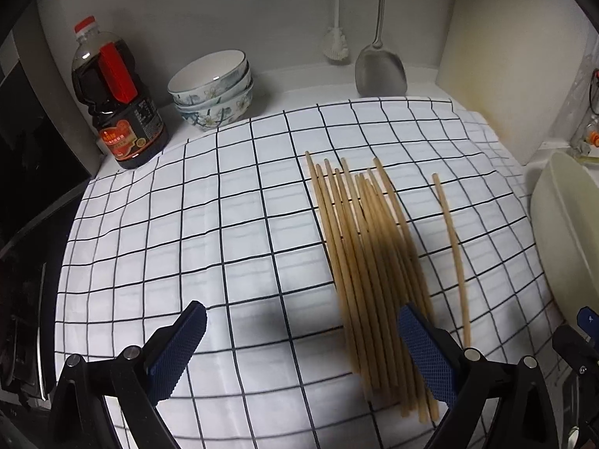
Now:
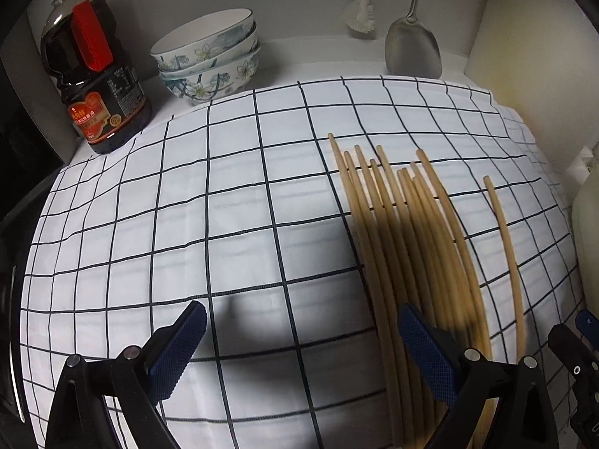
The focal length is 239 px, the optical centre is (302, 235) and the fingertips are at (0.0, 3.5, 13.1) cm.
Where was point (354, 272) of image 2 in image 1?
[320, 248]
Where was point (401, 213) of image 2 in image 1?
[355, 206]
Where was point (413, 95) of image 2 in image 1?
[376, 113]
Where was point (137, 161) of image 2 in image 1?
[163, 175]
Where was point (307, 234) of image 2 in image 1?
[288, 221]
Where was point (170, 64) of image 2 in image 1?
[185, 101]
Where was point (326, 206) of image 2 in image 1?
[301, 203]
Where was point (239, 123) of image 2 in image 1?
[240, 146]
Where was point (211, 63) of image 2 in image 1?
[216, 100]
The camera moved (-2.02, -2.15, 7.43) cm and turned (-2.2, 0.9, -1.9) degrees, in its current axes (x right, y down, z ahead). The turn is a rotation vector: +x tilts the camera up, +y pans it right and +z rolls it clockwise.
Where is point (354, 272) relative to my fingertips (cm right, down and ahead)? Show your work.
Match in image 1: (320, 248)
Lens distortion: small
Without the rotation = (320, 248) rotated by (2.2, -0.9, 1.9) degrees = (316, 239)
Shift in x = 316 - 354 = -38 px
Pixels from centre = 316 - 302 = 14 px
Depth = (focal length · move right - pixels from centre · move ahead) / shift = (239 · (-2.02) - 14 · 7.43) / (-38) = (-482.78 - 104.02) / (-38) = -586.8 / (-38) = 15.4 cm
Right of the camera ≈ 3.5 cm
Down from the camera ≈ 2.4 cm
Offset = (right, down, depth) - fingertips = (3.5, 2.4, 15.4) - (0.0, 3.5, 13.1) = (3.5, -1.1, 2.3) cm
Between the fingers? no
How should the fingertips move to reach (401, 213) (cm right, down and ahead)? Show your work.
Match in image 1: (355, 206)
Lens distortion: too large to triangulate
Depth by eye ≈ 16.0 cm
Right of the camera ≈ 7.1 cm
Down from the camera ≈ -1.6 cm
Offset = (right, down, depth) - fingertips = (7.1, -1.6, 16.0) - (0.0, 3.5, 13.1) = (7.1, -5.1, 2.9) cm
Between the fingers? no
